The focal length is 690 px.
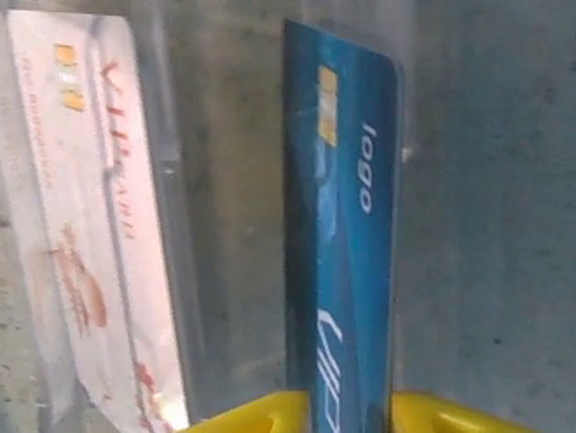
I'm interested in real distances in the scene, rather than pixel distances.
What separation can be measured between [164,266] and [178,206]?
0.04 metres

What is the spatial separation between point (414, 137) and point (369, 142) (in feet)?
0.20

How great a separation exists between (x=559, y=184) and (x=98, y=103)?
9.6cm

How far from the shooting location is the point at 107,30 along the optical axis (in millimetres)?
102

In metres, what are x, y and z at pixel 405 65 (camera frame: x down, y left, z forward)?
(-0.031, -0.024, 0.138)

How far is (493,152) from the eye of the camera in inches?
5.63

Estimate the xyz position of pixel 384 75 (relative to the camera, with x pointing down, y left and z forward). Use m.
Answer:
(-0.017, -0.012, 0.081)

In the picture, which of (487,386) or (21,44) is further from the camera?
(487,386)

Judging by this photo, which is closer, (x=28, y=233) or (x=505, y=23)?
(x=505, y=23)

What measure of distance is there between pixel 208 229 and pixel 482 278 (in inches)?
2.48

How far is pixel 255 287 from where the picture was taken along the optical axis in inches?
6.31

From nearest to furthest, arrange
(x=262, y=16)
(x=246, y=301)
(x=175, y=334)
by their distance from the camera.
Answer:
(x=175, y=334) < (x=262, y=16) < (x=246, y=301)

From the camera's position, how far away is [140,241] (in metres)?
0.12

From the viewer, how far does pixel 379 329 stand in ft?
0.31

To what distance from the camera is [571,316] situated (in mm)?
155

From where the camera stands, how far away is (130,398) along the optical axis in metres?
0.14

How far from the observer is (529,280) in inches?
6.03
